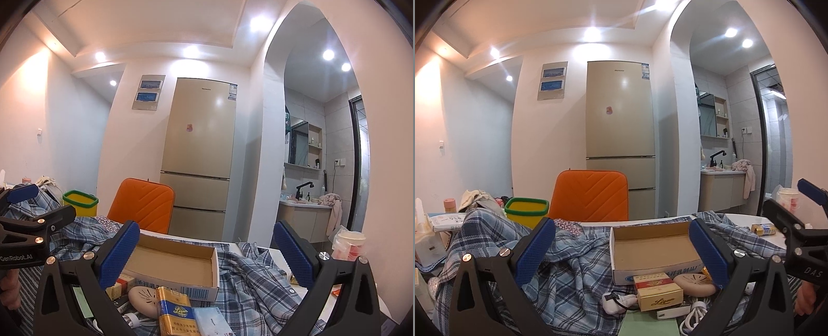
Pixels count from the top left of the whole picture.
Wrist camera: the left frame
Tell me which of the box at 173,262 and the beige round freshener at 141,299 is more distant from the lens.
That's the box.
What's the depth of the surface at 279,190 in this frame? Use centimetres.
I'd say 128.2 centimetres.
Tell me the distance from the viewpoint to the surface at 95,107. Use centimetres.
Approximately 262.6 centimetres.
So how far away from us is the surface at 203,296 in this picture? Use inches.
The camera is 8.4 inches from the surface at 203,296.
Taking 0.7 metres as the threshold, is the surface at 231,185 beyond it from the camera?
Yes.
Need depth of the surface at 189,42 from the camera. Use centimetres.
Looks like 147.6 centimetres.
